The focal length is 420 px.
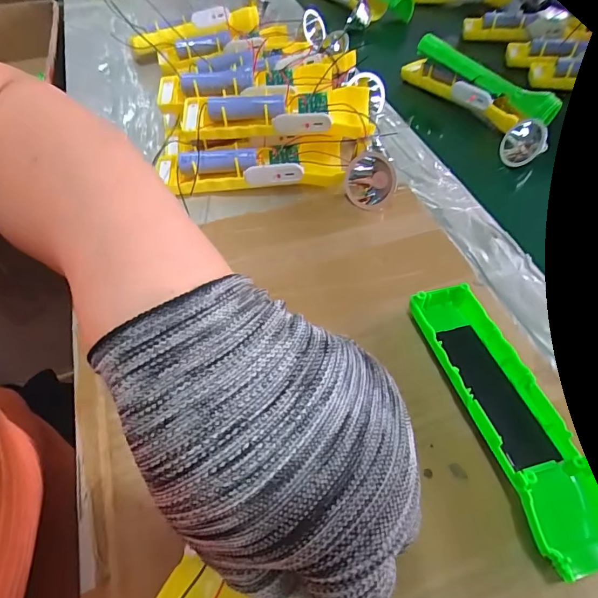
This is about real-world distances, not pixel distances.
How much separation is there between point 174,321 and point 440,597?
6.95 inches

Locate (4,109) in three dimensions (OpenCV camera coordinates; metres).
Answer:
(-0.150, -0.096, 0.214)

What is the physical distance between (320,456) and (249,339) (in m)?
0.042

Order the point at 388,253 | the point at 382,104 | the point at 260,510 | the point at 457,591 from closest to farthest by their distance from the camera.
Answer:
the point at 260,510 < the point at 457,591 < the point at 388,253 < the point at 382,104

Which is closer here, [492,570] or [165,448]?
[165,448]

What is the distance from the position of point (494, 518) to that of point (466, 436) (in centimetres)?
4.2

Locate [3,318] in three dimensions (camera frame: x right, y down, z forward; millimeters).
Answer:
(-410, 27, 584)

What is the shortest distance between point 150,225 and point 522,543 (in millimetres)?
231

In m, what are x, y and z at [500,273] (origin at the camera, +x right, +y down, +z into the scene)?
(0.152, -0.019, 0.317)

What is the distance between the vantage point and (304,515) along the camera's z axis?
0.113m

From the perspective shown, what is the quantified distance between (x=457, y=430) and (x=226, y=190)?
259 millimetres

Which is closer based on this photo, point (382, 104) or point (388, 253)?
point (388, 253)

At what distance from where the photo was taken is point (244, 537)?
0.115m

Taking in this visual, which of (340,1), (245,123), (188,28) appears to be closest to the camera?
(245,123)

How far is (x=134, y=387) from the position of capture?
12.5cm

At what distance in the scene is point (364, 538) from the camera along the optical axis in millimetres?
115

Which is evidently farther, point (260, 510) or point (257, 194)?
point (257, 194)

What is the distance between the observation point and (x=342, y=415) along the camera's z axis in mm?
127

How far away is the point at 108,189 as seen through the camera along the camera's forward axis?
172mm

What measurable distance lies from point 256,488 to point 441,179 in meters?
0.334

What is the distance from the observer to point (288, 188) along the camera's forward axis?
1.194 ft

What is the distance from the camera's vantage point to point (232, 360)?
5.05 inches

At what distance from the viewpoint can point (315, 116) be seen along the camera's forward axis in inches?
13.38
